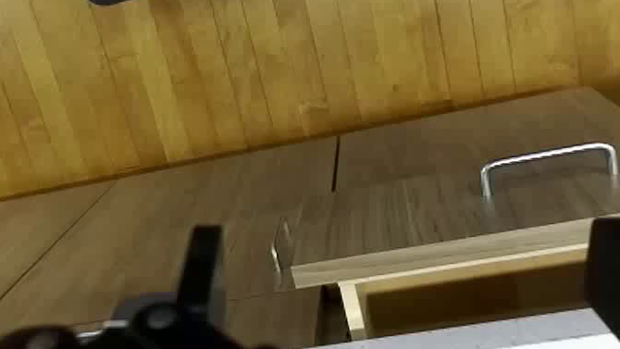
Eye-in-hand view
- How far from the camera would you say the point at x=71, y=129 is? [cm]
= 136.2
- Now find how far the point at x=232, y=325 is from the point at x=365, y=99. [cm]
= 70.1
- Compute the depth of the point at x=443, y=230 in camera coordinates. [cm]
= 59.0
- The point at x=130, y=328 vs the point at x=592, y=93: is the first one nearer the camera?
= Yes.
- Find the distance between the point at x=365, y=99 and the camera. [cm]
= 129.2
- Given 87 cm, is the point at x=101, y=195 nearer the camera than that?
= No.
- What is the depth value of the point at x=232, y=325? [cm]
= 68.3
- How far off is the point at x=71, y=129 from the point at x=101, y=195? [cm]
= 19.1
